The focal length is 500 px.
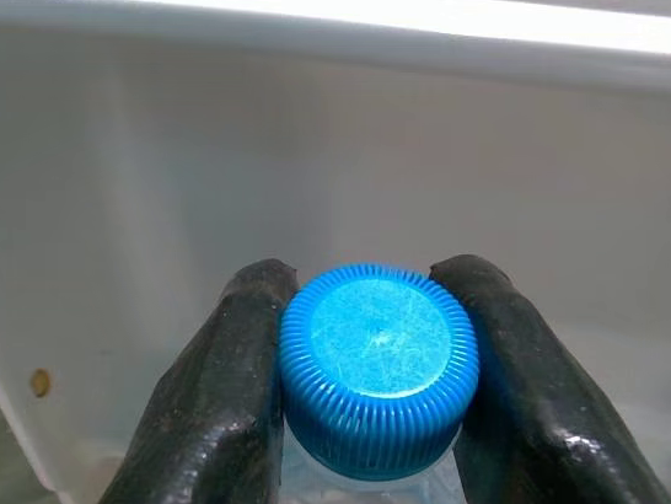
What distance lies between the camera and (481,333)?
0.073m

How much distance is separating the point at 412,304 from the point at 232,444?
3.3cm

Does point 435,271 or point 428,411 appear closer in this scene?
point 428,411

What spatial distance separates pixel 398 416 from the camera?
6.5cm

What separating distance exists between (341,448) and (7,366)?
160mm

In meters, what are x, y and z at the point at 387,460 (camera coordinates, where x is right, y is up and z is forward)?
(0.007, -0.028, 0.068)

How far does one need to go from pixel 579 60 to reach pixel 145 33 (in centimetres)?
9.3

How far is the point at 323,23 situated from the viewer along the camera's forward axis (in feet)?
0.330

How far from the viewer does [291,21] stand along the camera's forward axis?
10.1cm

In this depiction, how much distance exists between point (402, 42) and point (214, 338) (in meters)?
0.071

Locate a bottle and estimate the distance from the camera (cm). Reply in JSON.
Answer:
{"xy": [379, 366], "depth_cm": 6.8}

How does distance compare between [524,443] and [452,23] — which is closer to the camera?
[524,443]

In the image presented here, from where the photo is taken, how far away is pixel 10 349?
0.559 ft

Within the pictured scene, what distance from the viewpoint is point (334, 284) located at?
0.255ft

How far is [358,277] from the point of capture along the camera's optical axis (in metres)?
0.079

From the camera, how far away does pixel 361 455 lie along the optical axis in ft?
0.221

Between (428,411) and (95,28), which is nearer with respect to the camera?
(428,411)

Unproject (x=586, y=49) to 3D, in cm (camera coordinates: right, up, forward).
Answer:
(5.0, 4.0, 9.8)
